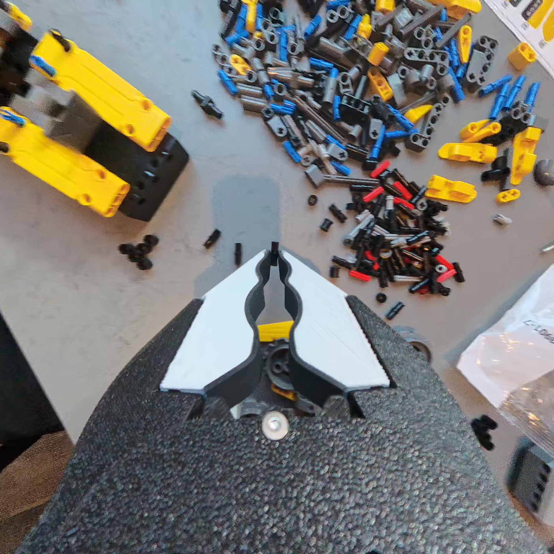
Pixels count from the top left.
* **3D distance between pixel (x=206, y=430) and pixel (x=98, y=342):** 17.0 cm
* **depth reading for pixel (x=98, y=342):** 17.3 cm
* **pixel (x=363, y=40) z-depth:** 15.3 cm
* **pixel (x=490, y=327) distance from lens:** 18.9 cm
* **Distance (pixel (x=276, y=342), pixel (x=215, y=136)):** 15.4 cm
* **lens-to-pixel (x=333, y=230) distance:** 17.6 cm
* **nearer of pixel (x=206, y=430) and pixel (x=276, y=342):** pixel (x=206, y=430)
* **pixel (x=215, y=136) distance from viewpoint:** 16.5 cm
